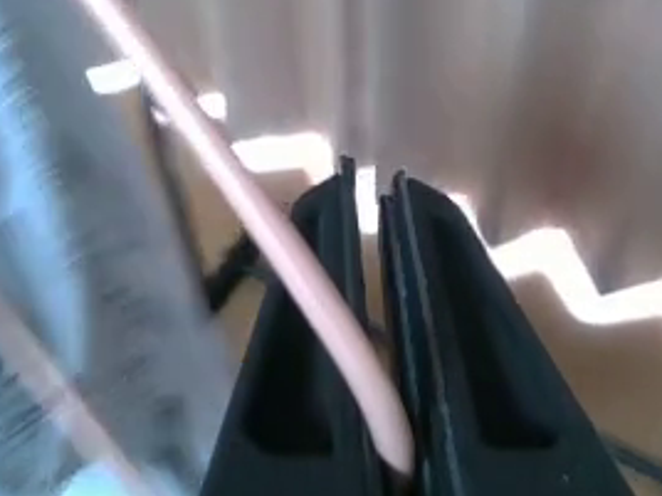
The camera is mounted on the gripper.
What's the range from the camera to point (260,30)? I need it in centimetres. 104.5 cm
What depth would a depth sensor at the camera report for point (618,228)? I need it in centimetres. 108.0 cm
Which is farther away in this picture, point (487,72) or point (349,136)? point (349,136)
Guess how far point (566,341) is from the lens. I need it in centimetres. 108.2 cm
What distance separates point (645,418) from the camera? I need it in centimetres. 102.5 cm
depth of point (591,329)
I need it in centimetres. 108.5 cm
